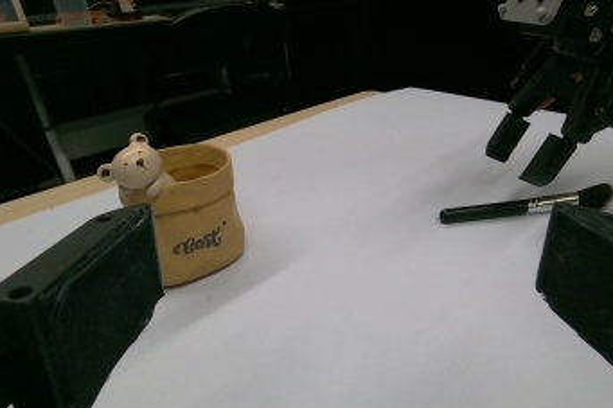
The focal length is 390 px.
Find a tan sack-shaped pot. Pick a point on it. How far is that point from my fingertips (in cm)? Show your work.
Where the fingertips would meet: pixel (356, 222), depth: about 11.2 cm
Tan sack-shaped pot: pixel (198, 221), depth: about 25.6 cm
Forward = object depth - fingertip depth = 25.6 - 11.2 = 14.4 cm
Right of the fingertips: about -9.1 cm
Down from the fingertips: about 0.2 cm
Distance = sqrt(forward^2 + right^2 + down^2) = sqrt(14.4^2 + (-9.1)^2 + 0.2^2) = 17.0 cm
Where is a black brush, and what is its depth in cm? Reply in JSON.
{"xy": [595, 195], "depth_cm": 32.7}
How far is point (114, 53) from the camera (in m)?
1.704
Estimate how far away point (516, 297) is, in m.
0.253
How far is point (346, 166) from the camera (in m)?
0.436
